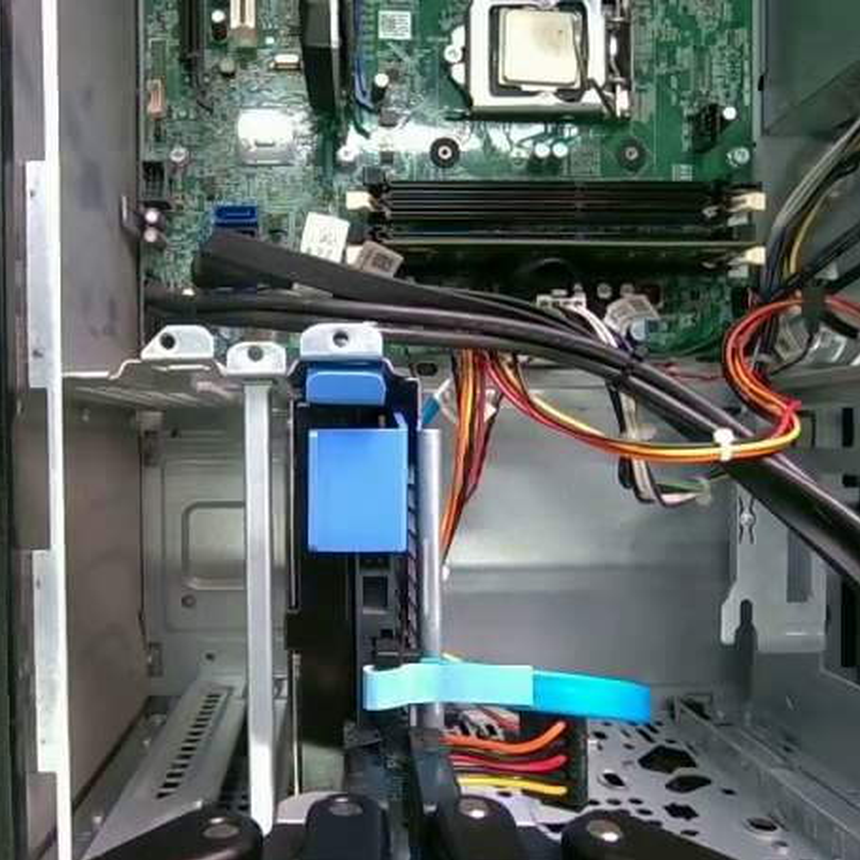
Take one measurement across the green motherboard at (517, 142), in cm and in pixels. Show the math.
Physical size ≈ 24.4 cm
Edge pixels: (142, 142), (753, 142)
Size in pixels = 753 − 142 = 611 px
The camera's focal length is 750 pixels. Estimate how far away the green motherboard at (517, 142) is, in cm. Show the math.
Depth = focal length × physical size ÷ size in pixels = 750 × 24.4 ÷ 611 = 30.0 cm
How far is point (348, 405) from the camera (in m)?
0.16
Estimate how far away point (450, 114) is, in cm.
29.6
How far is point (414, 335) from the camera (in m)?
0.23
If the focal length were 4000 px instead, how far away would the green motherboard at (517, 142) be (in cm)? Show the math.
Depth = focal length × physical size ÷ size in pixels = 4000 × 24.4 ÷ 611 = 159.7 cm
